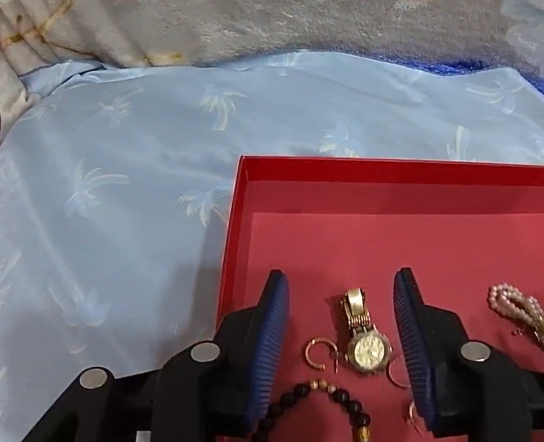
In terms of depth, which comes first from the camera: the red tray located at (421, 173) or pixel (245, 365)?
pixel (245, 365)

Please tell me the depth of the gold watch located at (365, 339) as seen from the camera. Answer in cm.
18.2 centimeters

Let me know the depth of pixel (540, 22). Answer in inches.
9.2 inches

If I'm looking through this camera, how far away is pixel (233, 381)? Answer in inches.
3.1 inches

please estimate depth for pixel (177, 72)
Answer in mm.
324 millimeters

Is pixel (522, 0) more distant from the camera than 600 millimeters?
no

